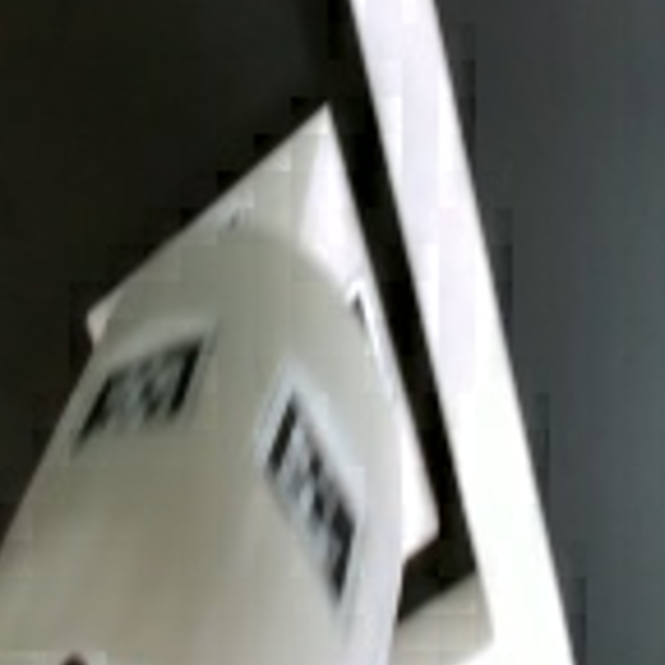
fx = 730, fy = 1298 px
- Which of the shade seen at [242, 533] and pixel [477, 399] is at the front, depth-wise?
- the shade seen at [242, 533]
- What depth does the camera see pixel [103, 408] at?
- 5 inches
- how much farther is pixel [584, 487] compared to pixel [256, 528]
- 5 inches
